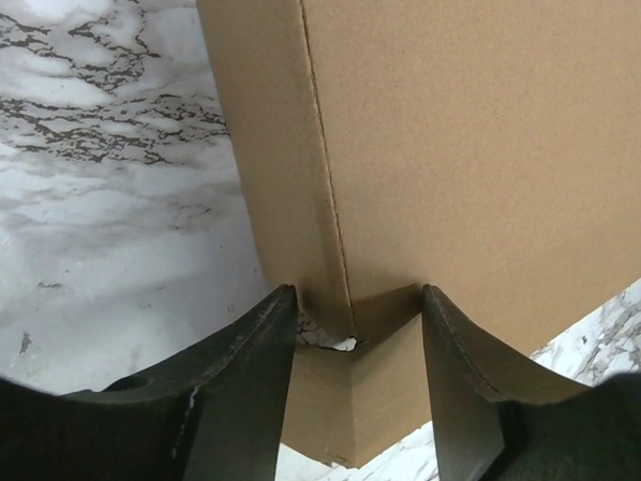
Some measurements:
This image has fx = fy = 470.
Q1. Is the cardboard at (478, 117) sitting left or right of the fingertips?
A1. right

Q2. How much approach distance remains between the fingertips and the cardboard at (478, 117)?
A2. 1.5 in

